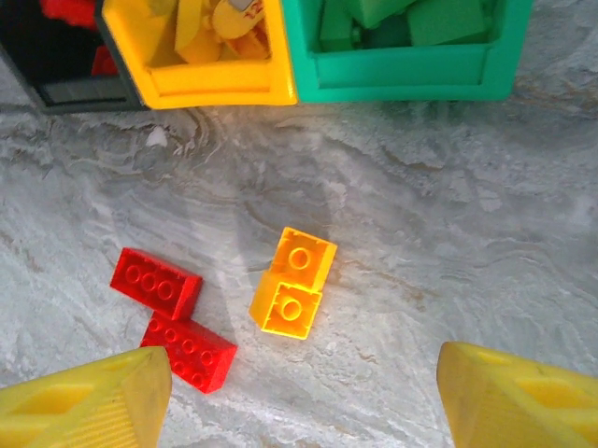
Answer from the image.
Q1. Should the camera pan left to bring the glossy red brick at column 200, row 355 to the centre of the shot?
A1. yes

Q2. Would shoving the yellow bin at column 142, row 25 rightward bring it closer to the middle of the picture?
A2. yes

